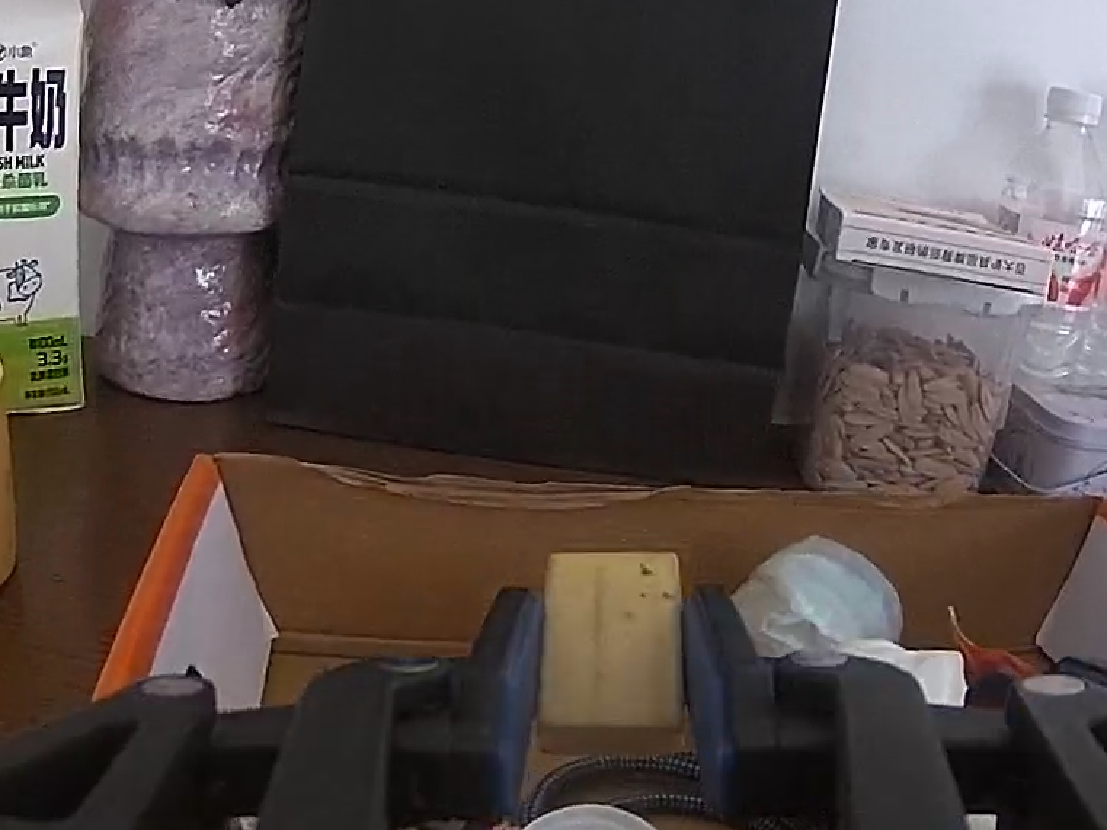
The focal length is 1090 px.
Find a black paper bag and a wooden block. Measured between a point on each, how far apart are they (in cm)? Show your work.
Black paper bag: at (568, 42), depth ≈ 49.8 cm
Wooden block: at (608, 651), depth ≈ 13.5 cm
Gap across the image ≈ 18.3 cm
Depth gap = 49.8 − 13.5 = 36.3 cm
Straight-line distance = √(gap across the image² + depth gap²) = √(18.3² + 36.3²) = 40.7 cm
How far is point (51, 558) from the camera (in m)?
0.373
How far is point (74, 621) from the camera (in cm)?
33.8
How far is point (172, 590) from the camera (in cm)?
25.0
